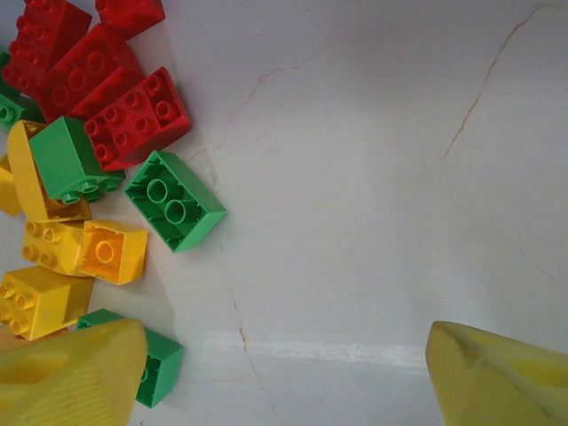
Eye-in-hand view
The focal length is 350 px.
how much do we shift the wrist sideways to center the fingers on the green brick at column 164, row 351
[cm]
left by 7.0 cm

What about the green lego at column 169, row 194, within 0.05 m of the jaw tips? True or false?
false

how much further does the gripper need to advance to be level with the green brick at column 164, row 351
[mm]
74 mm

